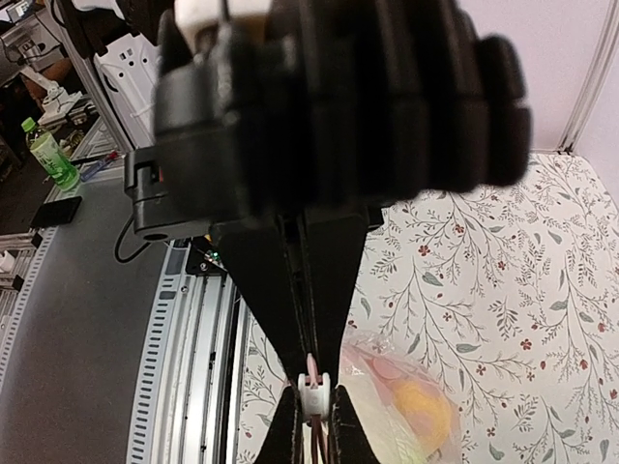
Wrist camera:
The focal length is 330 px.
depth from camera for point (493,304) approximately 40.8 cm
How far does point (551,360) lie from the point of view of this shot? approximately 34.4 cm
Work out whether point (56,177) or point (77,380) is the more distant one. point (56,177)
Are the camera and point (288,406) separated by more than 4 cm? (Y/N) Y
point (124,73) vs point (186,256), which is further away point (186,256)
Please estimate how far point (551,360) lies from point (56,177). approximately 103.5 cm
